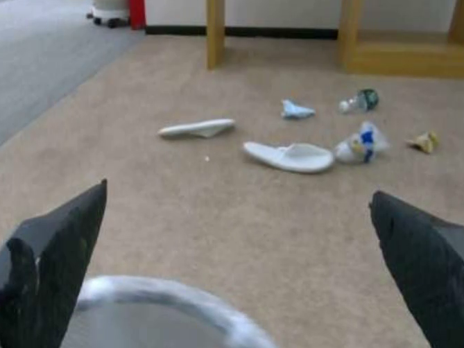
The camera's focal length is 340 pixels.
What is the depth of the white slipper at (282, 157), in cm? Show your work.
True size: about 23.0 cm
Opposite edges: (252, 157), (334, 159)
Apparent size = sqrt((334 - 252)^2 + (159 - 157)^2) = 82 px
Distance from the camera = focal length * true size / apparent size = 340 * 23.0 / 82 = 95.4 cm
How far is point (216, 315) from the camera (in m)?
0.257
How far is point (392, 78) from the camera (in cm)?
152.1
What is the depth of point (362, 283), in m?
0.651
